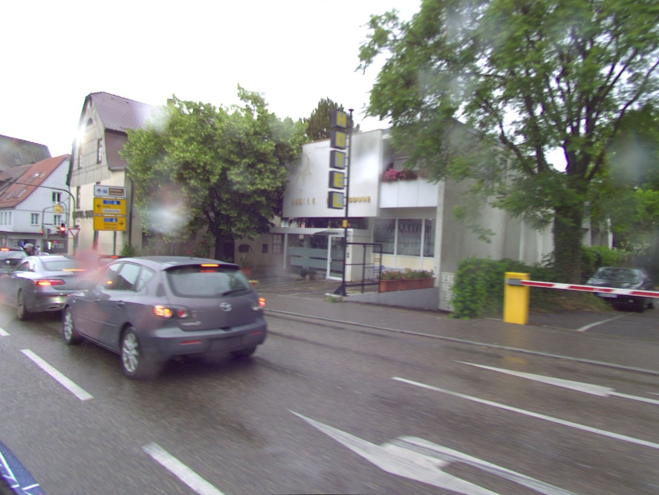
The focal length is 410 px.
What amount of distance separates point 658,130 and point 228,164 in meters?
17.0

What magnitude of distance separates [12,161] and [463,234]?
85757mm

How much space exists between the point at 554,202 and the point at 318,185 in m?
12.0

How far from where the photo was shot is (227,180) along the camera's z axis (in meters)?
20.9

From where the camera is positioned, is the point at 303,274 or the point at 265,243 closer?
the point at 303,274

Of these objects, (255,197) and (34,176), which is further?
(34,176)

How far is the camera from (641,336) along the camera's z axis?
749cm

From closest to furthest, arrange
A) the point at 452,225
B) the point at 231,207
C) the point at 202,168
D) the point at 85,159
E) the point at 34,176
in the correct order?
the point at 452,225 → the point at 202,168 → the point at 231,207 → the point at 85,159 → the point at 34,176

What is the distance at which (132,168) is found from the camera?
22.6m

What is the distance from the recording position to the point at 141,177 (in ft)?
76.3

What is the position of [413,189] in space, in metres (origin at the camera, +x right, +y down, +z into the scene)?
(3.64, -2.43, 17.90)

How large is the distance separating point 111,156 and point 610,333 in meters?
29.0

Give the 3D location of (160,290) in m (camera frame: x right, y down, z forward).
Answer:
(-1.96, 0.48, 4.74)

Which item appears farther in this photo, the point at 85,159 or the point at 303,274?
the point at 85,159

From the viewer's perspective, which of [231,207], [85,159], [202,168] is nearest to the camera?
[202,168]

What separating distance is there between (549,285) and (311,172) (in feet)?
50.9

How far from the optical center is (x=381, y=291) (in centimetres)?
1613

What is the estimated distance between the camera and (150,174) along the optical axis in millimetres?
20870

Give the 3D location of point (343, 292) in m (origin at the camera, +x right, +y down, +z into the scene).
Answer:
(0.53, 1.65, 15.67)

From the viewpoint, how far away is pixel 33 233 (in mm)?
45866

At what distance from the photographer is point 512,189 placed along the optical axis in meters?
10.4

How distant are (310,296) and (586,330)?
824cm

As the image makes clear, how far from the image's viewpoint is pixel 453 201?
17189 mm
